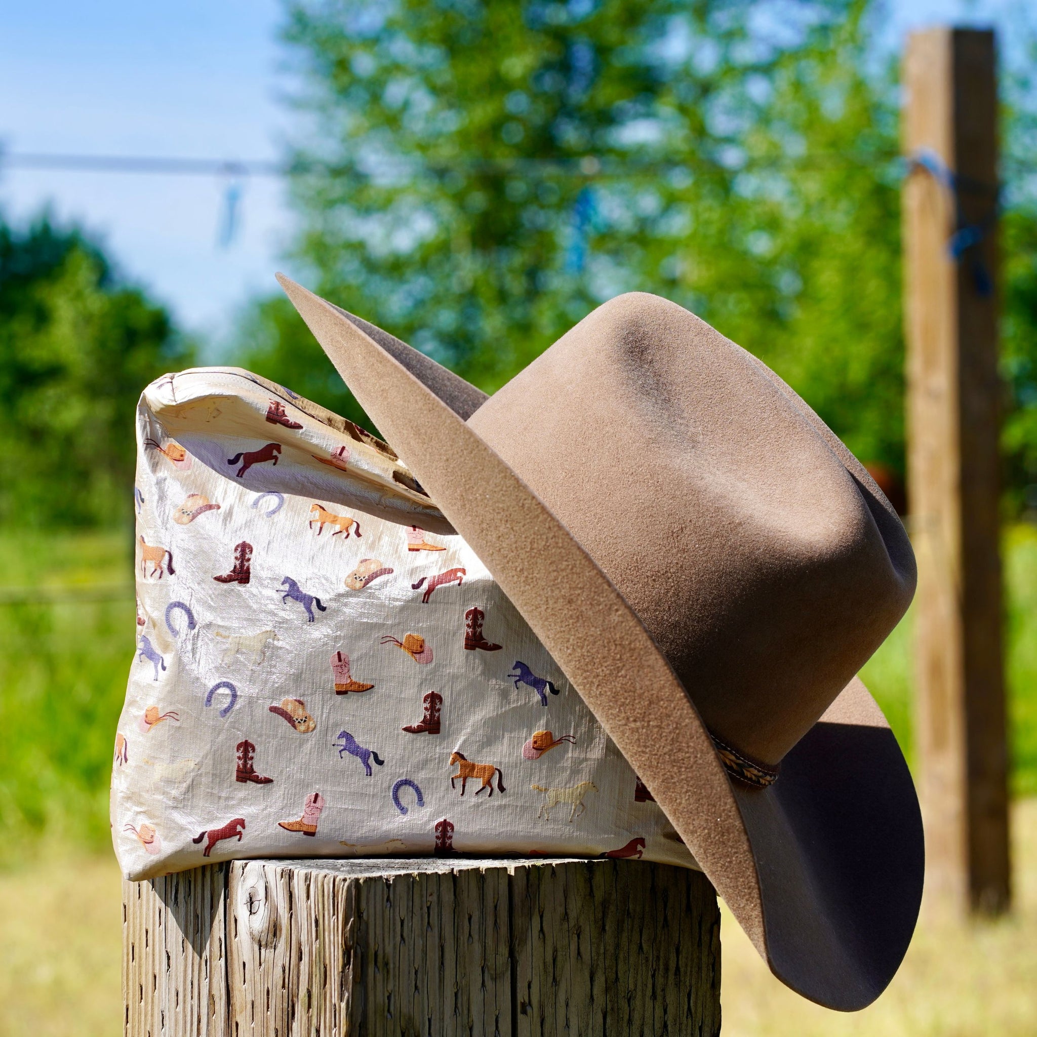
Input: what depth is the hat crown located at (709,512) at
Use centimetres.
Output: 68.7 cm.
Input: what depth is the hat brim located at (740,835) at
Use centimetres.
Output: 64.4 cm.
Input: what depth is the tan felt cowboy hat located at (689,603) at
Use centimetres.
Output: 67.9 cm.
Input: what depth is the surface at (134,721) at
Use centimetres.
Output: 71.3 cm.
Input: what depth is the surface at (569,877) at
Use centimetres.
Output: 71.9 cm.
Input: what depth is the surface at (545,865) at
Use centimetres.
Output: 71.3 cm.
